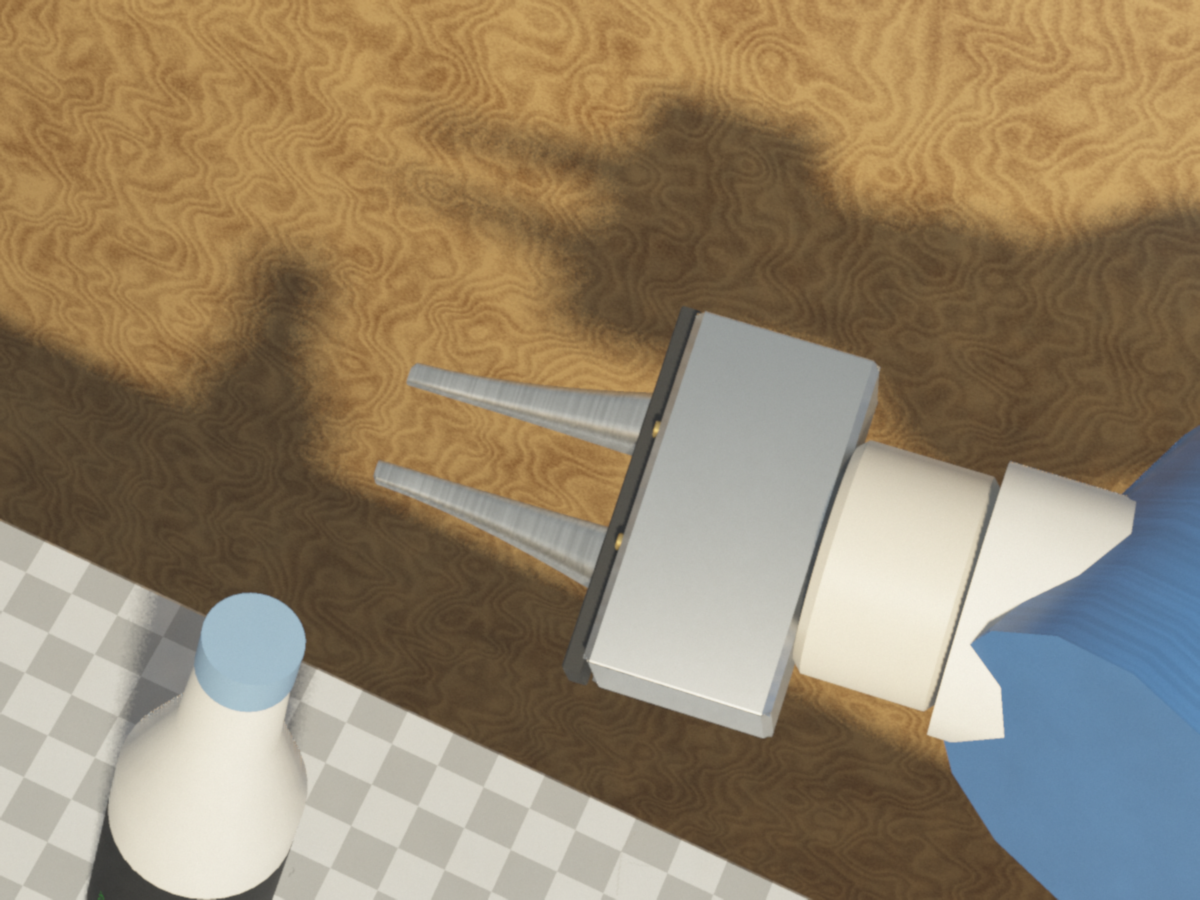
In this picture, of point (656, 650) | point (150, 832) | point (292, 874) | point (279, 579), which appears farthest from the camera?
point (279, 579)

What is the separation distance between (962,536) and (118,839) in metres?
0.295

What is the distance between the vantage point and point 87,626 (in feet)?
3.726

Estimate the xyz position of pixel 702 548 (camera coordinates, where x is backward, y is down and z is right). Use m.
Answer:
(-0.858, 0.027, 0.029)

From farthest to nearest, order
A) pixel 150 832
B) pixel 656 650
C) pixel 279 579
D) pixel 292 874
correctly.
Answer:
pixel 279 579
pixel 292 874
pixel 150 832
pixel 656 650

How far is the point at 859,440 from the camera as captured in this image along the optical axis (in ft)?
2.867

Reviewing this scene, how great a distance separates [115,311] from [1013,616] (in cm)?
67.0

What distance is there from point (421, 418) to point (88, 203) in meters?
0.174

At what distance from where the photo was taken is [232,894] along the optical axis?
38.09 inches

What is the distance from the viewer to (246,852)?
37.26 inches

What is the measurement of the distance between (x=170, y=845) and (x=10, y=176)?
0.487 meters

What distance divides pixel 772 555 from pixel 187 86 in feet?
1.596

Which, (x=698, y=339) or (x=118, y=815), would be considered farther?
(x=118, y=815)

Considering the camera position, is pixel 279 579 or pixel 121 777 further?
pixel 279 579

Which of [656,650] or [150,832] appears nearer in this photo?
[656,650]

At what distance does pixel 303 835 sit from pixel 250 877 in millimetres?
150

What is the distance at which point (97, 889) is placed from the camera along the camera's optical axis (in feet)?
3.303

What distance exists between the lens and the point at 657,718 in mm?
1492

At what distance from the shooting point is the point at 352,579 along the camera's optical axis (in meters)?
1.497

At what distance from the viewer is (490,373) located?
1.328m

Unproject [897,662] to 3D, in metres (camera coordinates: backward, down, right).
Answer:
(-0.846, 0.058, 0.082)

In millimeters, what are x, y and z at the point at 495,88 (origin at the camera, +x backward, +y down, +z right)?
(-1187, -139, -40)

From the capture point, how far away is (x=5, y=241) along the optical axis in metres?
1.386
